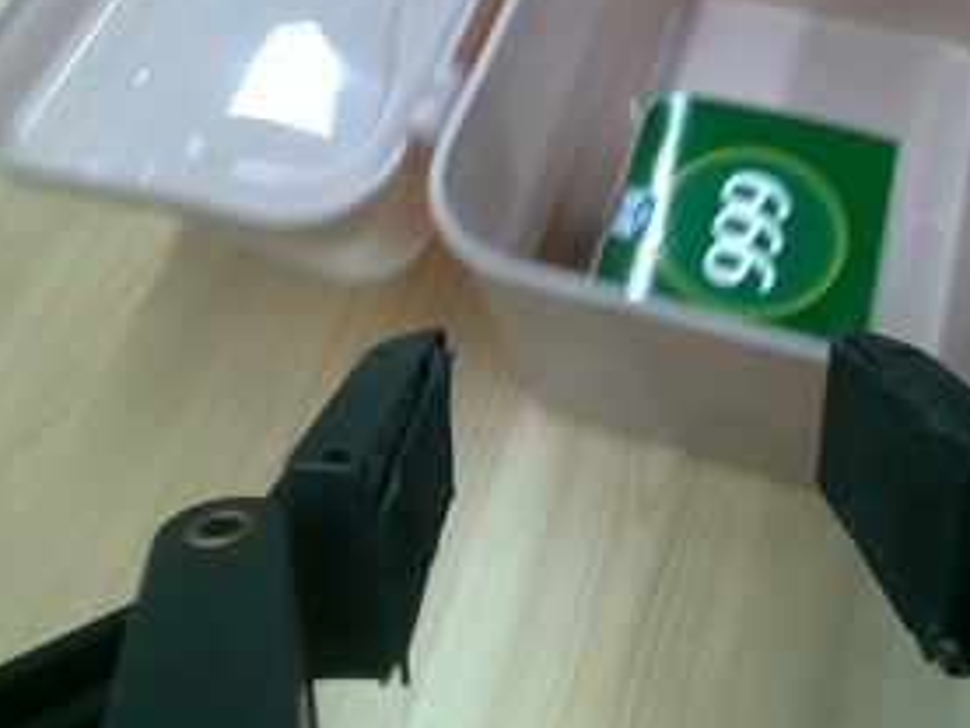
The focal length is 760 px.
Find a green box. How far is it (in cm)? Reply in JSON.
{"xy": [754, 201], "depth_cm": 21.5}
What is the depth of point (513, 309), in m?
0.192
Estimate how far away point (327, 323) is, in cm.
30.5
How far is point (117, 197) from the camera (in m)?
0.206
